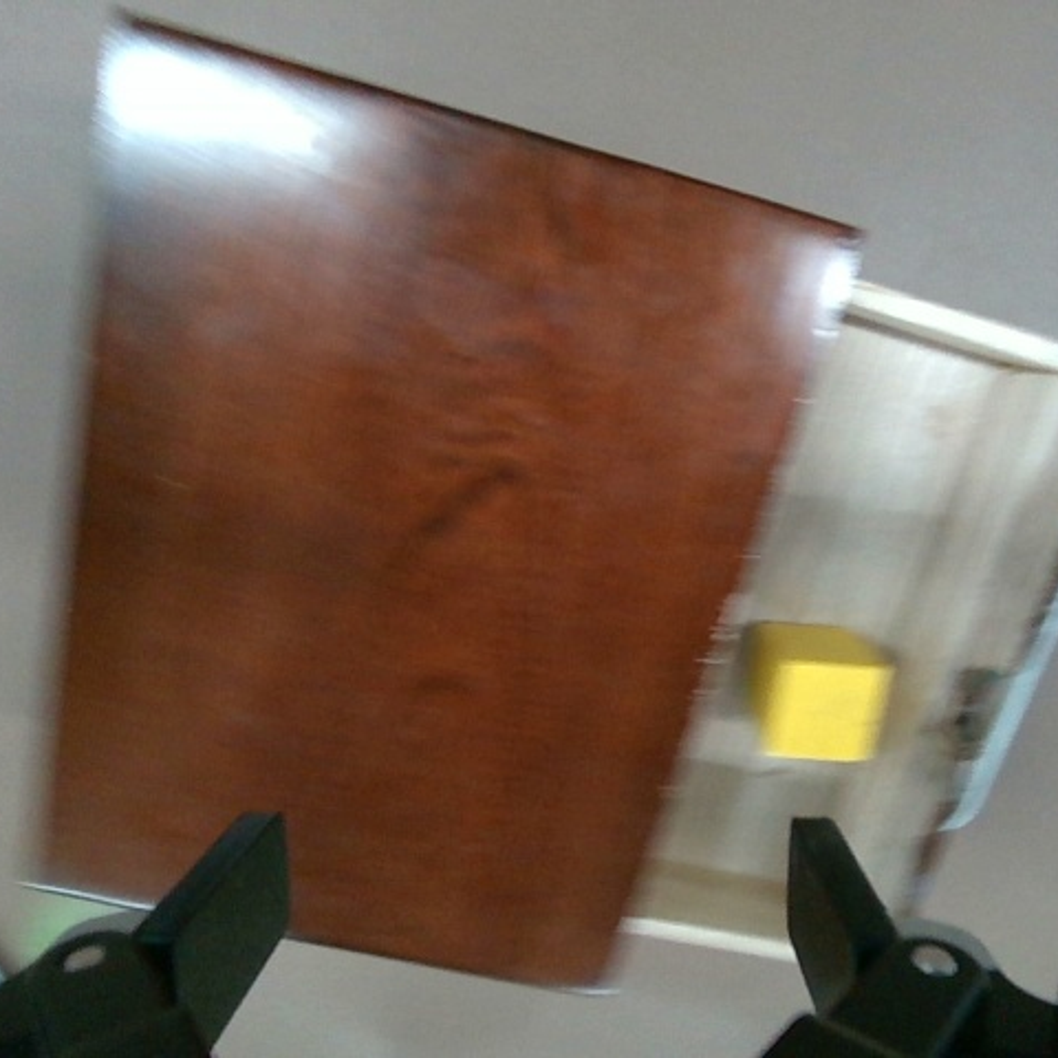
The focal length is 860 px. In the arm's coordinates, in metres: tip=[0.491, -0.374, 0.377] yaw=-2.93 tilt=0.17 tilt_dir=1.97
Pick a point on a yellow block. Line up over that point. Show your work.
Yellow block: at (821, 682)
Where the gripper would land: (550, 590)
Error right in the picture ~ 0.128 m
Error up in the picture ~ -0.070 m
Picture right, in the arm's axes = (cos(yaw), sin(yaw)) = (cos(-2.93), sin(-2.93)) = (-0.978, -0.210)
Picture up, in the arm's axes = (-sin(yaw), cos(yaw)) = (0.210, -0.978)
Move = error right * picture right + error up * picture up = 0.128 * (-0.978, -0.210) + (-0.070) * (0.210, -0.978) = (-0.140, 0.042) m
New position = tip + move = (0.491, -0.374) + (-0.140, 0.042) = (0.351, -0.332) m
Distance to move = sqrt((-0.140)**2 + 0.042**2) = 0.146 m
Lined up before the move (within 0.02 m)? 0.146 >= 0.02, so no
